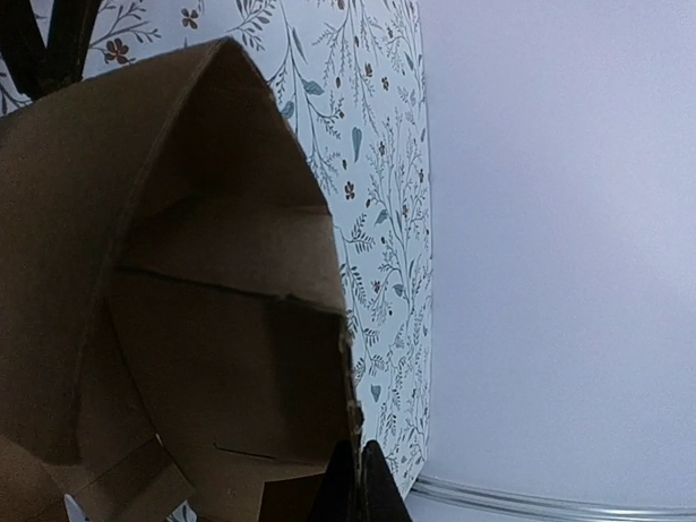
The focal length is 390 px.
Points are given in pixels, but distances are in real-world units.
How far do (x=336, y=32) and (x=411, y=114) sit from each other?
18.0 cm

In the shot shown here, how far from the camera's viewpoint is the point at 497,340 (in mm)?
527

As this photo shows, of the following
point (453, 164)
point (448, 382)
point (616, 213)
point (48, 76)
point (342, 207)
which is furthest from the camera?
point (448, 382)

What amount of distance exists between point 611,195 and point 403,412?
39.5 centimetres

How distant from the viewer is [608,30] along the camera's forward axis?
0.354 metres

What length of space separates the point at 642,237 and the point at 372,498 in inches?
19.92

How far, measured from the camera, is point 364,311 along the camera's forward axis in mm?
364

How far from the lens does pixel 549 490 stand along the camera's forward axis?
1.736 ft

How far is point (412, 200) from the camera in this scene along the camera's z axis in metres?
0.459

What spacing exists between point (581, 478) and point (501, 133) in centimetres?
56.8

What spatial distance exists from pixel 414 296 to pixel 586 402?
318 mm

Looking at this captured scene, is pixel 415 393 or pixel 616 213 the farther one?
pixel 415 393

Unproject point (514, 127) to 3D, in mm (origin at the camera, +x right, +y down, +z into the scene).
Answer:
(217, -174, 451)

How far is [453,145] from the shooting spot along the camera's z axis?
1.626 feet

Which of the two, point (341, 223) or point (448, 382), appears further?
point (448, 382)

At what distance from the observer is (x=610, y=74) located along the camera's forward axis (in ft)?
1.213

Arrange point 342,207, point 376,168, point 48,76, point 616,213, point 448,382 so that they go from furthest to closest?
point 448,382 → point 616,213 → point 376,168 → point 342,207 → point 48,76

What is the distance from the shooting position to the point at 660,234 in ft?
1.258

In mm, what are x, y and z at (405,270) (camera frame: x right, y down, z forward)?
(68, 11, 453)

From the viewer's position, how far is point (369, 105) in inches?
13.62

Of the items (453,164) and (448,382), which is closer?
(453,164)

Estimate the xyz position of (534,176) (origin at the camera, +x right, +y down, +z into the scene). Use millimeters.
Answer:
(242, -110, 453)

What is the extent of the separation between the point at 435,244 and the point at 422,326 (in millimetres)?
118
